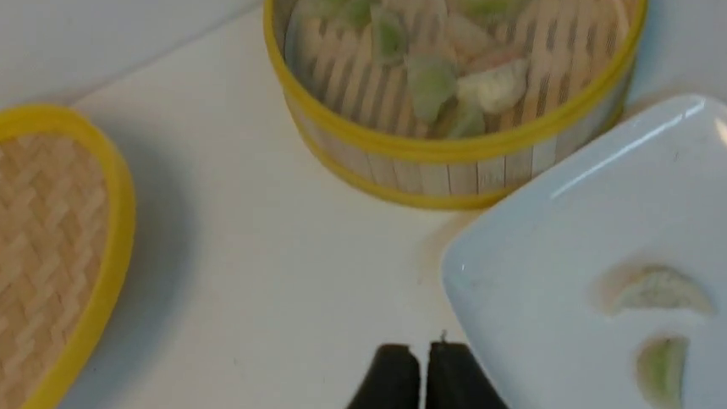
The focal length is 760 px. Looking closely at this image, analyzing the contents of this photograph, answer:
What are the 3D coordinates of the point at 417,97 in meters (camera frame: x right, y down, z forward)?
(0.036, -0.072, 0.513)

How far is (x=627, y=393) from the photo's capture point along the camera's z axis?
0.43 meters

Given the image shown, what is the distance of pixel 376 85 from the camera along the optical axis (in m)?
0.54

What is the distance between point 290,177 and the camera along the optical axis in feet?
1.81

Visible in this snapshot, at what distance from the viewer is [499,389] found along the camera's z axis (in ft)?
1.46

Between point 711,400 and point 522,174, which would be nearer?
point 711,400

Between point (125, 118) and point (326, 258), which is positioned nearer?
point (326, 258)

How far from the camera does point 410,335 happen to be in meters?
0.48

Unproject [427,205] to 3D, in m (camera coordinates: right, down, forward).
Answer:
(0.044, 0.001, 0.517)

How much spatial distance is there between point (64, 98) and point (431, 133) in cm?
30.0

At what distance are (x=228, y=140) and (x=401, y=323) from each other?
200 millimetres

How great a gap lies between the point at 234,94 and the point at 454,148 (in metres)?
0.21

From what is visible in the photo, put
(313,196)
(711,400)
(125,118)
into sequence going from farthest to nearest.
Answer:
(125,118)
(313,196)
(711,400)

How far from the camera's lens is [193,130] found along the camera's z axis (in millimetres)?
588

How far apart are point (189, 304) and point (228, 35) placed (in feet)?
0.78

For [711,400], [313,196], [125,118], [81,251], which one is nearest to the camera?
[711,400]

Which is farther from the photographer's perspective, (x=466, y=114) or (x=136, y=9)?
(x=136, y=9)

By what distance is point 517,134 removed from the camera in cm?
46.2

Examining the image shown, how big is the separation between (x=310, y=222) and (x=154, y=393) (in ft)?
0.48

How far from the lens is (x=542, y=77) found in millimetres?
527

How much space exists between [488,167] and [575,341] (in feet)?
0.39

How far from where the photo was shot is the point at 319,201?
53.7 cm

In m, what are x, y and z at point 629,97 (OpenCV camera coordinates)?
(0.193, -0.078, 0.547)
